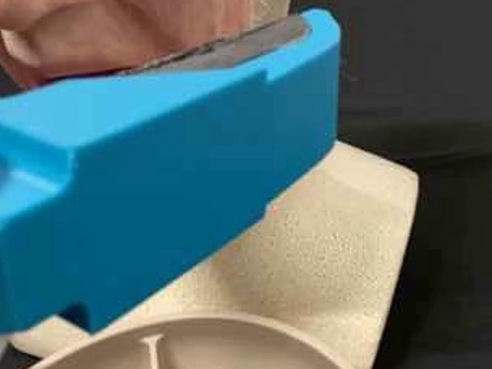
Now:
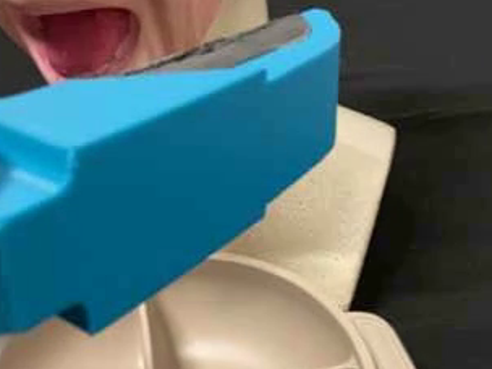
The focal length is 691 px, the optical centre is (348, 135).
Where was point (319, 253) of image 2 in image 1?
[341, 313]
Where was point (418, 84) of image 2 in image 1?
[440, 121]
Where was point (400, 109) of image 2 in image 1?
[425, 149]
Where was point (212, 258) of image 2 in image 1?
[229, 317]
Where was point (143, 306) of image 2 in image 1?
out of view
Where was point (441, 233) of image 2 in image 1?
[466, 285]
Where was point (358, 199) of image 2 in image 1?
[382, 253]
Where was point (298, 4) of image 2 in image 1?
hidden
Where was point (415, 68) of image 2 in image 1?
[436, 103]
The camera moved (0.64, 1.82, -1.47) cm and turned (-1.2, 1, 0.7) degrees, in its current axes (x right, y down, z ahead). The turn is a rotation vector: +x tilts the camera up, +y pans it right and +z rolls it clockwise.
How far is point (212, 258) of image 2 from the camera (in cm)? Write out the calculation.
In image 1: (229, 317)
Lens distortion: small
Corrected for the turn = (229, 317) rotated by (1.2, -1, -0.7) degrees = (219, 304)
Disparity in y = 304 - 258 = 46 px
Pixels from centre = 304 - 135 = 169 px
Depth = (focal length × move down - pixels from centre × move ahead) / disparity = (691 × 1.82 - 169 × (-1.47)) / 46 = (1257.62 - (-248.43)) / 46 = 1506.05 / 46 = 32.7 cm
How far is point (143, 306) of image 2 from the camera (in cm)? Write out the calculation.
In image 1: out of view, so can't triangulate
Depth ≈ 31.6 cm
